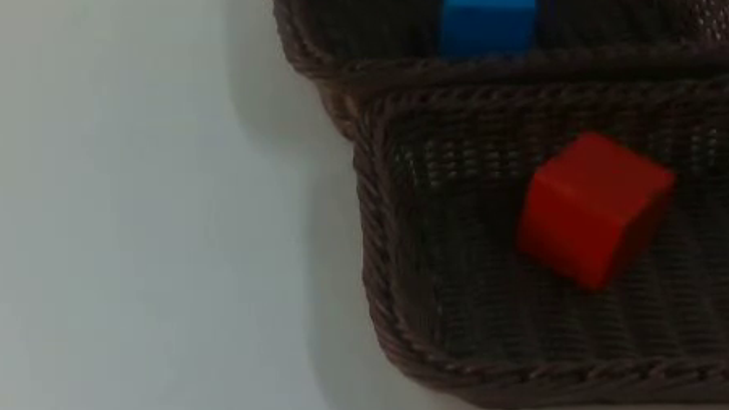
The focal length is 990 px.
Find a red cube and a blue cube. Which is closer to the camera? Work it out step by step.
Red cube: at (593, 206), depth: about 46.1 cm
Blue cube: at (488, 2), depth: about 56.0 cm
Depths: 46.1 < 56.0
Closer: red cube
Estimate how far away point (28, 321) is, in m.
0.506
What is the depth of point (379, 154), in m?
0.487
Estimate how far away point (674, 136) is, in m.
0.523
